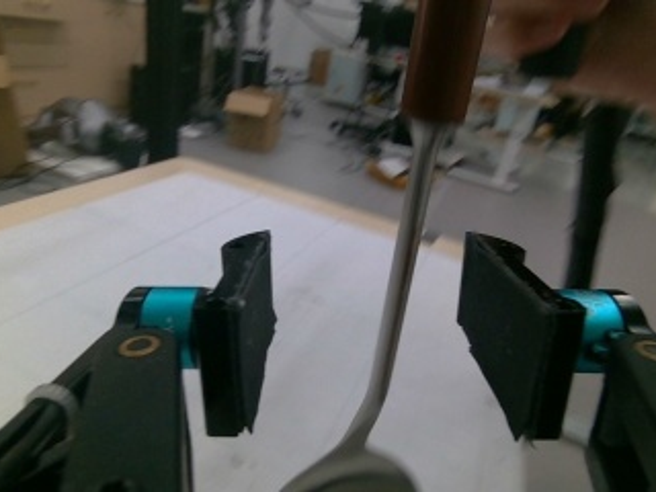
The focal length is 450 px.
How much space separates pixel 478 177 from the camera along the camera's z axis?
345.0cm

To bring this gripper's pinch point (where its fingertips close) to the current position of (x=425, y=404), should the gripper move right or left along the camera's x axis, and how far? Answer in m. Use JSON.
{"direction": "right", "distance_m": 0.063}

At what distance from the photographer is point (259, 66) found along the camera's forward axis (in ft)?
12.452

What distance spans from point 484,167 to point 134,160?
2.759 metres

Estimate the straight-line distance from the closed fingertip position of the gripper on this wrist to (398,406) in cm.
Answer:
24.0

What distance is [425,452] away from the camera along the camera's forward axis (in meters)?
0.292

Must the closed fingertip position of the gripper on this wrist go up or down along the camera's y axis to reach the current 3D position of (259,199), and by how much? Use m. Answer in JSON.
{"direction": "up", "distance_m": 0.072}

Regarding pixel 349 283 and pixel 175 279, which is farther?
pixel 349 283

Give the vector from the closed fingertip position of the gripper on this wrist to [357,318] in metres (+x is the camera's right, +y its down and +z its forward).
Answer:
(0.019, 0.060, 0.299)

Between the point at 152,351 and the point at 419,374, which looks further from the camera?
the point at 419,374

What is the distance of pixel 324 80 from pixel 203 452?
527.0 centimetres

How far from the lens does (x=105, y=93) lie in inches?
117.41

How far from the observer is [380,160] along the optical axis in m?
3.051

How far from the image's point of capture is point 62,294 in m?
0.367

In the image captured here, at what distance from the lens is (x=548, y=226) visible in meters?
2.693

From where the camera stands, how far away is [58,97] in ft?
8.760

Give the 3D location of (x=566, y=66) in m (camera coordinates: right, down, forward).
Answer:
(0.097, -0.073, 0.180)

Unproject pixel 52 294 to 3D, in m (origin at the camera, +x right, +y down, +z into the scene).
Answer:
(-0.229, 0.040, 0.365)

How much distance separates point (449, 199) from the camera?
2.814 m

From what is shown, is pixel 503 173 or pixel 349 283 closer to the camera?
pixel 349 283

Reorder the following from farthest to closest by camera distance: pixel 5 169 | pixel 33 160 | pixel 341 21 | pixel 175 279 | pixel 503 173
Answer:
pixel 341 21
pixel 503 173
pixel 33 160
pixel 5 169
pixel 175 279

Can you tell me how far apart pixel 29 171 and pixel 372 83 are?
144.84 inches

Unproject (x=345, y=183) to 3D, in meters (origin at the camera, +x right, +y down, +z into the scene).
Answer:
(0.107, -0.389, 2.775)

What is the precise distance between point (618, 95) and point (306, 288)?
0.308 metres

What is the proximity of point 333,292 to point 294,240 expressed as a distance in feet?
0.364

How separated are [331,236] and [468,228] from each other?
2.017 metres

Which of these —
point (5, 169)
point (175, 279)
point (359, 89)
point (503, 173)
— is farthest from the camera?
point (359, 89)
